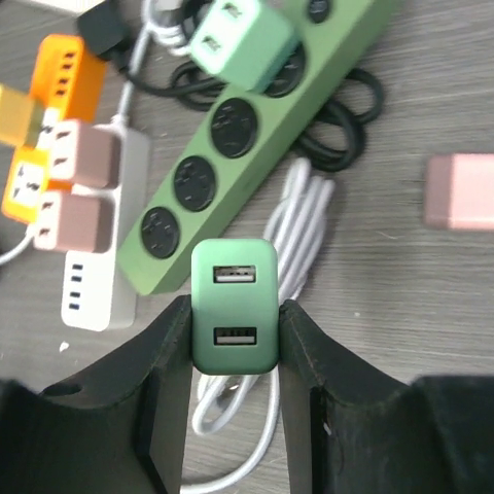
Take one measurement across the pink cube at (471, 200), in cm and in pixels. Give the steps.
True size ≈ 4.0 cm
Edges: (471, 229), (473, 153)
Apparent size = √((473 - 471)² + (229 - 153)²) = 76 px
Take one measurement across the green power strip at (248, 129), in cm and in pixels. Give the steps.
True size ≈ 5.3 cm
Edges: (215, 103), (282, 157)
Apparent size = √((282 - 215)² + (157 - 103)²) = 86 px
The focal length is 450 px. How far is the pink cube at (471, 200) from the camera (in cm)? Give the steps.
Distance from the camera = focal length · true size / apparent size = 450 · 4.0 / 76 = 23.7 cm
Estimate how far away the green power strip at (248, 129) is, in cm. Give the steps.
Distance from the camera = focal length · true size / apparent size = 450 · 5.3 / 86 = 27.7 cm
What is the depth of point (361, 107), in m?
0.284
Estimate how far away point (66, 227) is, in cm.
29.8
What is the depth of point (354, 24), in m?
0.229
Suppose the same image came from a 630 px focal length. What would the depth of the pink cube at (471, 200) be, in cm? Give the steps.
Distance from the camera = focal length · true size / apparent size = 630 · 4.0 / 76 = 33.2 cm
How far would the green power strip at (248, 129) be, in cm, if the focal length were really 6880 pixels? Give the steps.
Distance from the camera = focal length · true size / apparent size = 6880 · 5.3 / 86 = 424.0 cm
